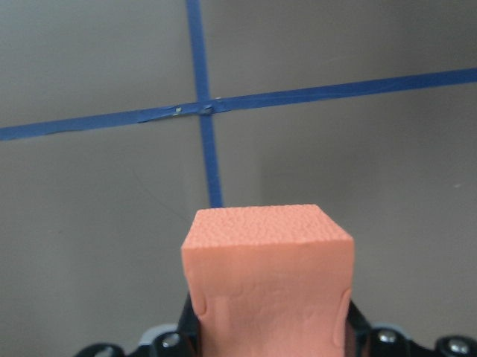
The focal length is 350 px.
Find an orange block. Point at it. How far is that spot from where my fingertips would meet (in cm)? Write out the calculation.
Where the fingertips would meet: pixel (265, 303), depth ≈ 16.0 cm
Orange block: pixel (269, 269), depth ≈ 12.2 cm
Forward = object depth - fingertip depth = 12.2 - 16.0 = -3.8 cm
Right of the fingertips ≈ -0.2 cm
Down from the fingertips ≈ -2.6 cm
Total distance = √(forward² + right² + down²) = √((-3.8)² + (-0.2)² + (-2.6)²) = 4.6 cm
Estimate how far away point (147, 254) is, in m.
0.256
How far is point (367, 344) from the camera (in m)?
0.106
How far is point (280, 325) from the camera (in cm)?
12.4
